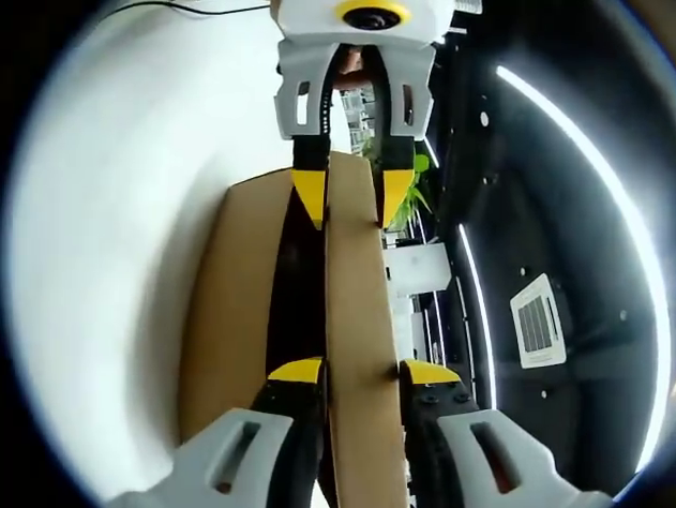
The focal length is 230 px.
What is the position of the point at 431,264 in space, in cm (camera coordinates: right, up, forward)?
(226.2, -24.2, 516.1)

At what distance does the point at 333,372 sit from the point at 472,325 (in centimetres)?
516.6

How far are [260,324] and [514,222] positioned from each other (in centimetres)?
320.1

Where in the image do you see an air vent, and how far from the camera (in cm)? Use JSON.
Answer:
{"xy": [537, 319], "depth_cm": 166.9}

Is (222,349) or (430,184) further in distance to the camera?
(430,184)

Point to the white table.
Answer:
(114, 212)

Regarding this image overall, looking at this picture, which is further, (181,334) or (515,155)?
(515,155)

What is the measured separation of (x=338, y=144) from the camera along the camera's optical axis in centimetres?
97.5

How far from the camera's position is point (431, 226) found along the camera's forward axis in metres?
5.187

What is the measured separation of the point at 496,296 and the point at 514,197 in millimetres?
1584

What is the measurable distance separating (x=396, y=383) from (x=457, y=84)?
4179 mm

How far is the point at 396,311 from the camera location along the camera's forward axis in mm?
1121

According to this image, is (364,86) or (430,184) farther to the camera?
(430,184)

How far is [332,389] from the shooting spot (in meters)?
0.098

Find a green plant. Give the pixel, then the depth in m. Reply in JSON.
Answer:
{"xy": [421, 163], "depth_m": 0.613}

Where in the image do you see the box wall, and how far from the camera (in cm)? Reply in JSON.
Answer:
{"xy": [231, 309], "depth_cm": 14.4}

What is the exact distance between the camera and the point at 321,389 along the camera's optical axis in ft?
0.273

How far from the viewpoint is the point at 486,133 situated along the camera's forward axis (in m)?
2.362

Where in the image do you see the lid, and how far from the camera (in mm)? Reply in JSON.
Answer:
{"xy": [356, 298], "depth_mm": 130}

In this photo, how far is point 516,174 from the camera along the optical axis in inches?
78.89

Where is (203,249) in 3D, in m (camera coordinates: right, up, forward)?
(-0.131, 0.005, 0.190)

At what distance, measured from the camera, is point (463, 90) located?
245.5cm
